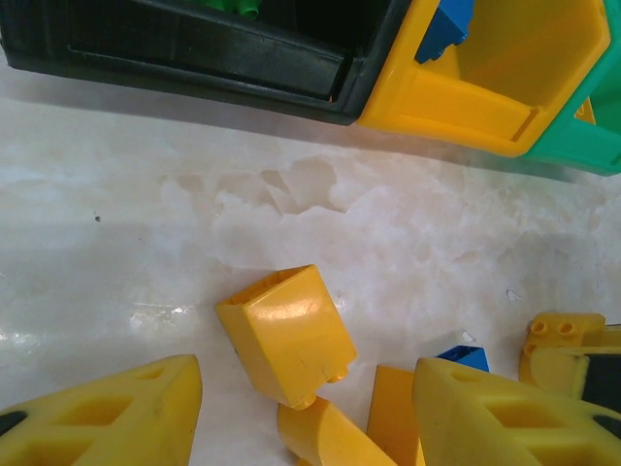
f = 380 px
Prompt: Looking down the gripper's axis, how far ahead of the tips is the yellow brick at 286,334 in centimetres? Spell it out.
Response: Three centimetres

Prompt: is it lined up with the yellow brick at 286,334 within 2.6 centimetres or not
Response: Yes

